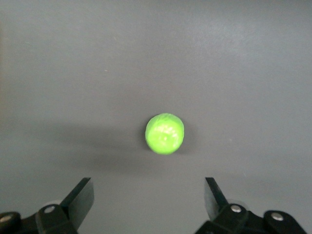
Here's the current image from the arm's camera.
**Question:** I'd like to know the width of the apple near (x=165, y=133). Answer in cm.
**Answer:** 7.1 cm.

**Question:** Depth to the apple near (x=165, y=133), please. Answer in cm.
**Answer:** 32.8 cm.

